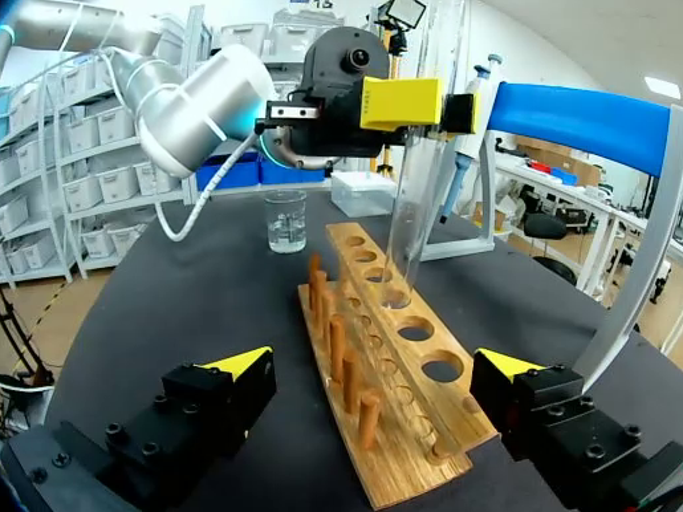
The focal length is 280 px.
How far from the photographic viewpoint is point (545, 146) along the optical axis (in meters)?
2.425

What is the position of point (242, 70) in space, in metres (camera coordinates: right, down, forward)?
(-0.112, -0.194, 0.237)

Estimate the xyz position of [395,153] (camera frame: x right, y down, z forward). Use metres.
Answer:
(0.481, -0.942, 2.404)

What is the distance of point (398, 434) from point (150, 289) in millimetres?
347

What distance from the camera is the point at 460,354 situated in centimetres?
12.9

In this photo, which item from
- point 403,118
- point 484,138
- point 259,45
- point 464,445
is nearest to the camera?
point 464,445

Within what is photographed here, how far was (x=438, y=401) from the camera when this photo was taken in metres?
0.106

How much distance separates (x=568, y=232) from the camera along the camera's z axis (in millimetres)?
2631

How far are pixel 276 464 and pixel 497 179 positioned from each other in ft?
11.141

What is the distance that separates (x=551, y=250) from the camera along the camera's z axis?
196.9 centimetres

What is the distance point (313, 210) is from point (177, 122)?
14.98 inches

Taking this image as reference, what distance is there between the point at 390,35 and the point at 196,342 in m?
2.022

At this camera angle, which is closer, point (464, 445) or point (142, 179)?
point (464, 445)

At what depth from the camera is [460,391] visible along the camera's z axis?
11.0 centimetres

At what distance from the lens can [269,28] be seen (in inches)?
51.11

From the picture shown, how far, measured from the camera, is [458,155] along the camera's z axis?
0.965 ft

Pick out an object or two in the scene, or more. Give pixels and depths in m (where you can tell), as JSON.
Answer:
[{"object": "clear beaker", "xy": [285, 220]}, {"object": "rack", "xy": [395, 382], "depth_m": 0.195}]

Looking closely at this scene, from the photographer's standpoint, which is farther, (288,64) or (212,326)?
(288,64)
